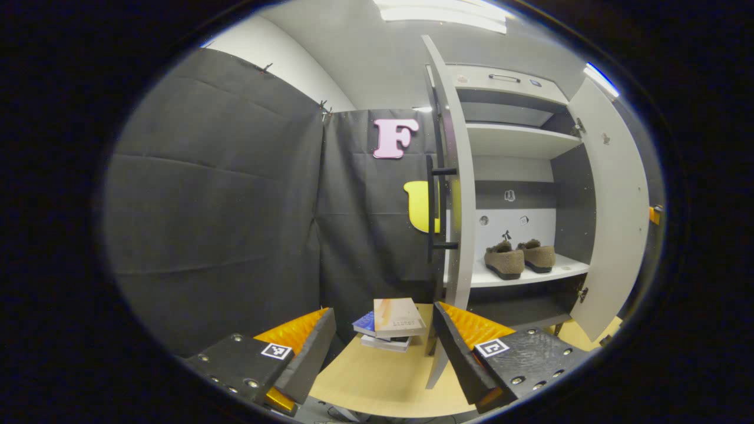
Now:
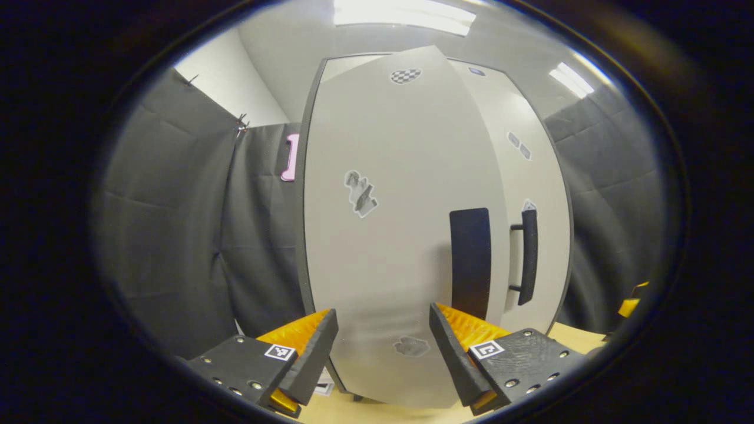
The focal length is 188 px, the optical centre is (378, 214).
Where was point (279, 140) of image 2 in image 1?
[366, 123]
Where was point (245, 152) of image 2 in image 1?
[335, 133]
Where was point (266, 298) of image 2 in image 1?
[355, 258]
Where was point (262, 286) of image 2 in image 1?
[353, 248]
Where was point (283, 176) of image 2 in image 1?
[375, 154]
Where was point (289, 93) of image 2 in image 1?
[354, 81]
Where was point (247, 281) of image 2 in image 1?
[339, 244]
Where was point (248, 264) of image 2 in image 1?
[342, 228]
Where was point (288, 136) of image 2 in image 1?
[375, 121]
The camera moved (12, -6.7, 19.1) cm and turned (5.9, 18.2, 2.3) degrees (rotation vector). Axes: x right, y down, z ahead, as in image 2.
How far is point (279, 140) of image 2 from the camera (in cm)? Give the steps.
In image 1: (366, 123)
Lens distortion: too large to triangulate
Estimated depth ≈ 91.0 cm
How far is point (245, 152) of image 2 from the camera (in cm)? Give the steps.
In image 1: (335, 133)
Lens distortion: too large to triangulate
Estimated depth ≈ 83.2 cm
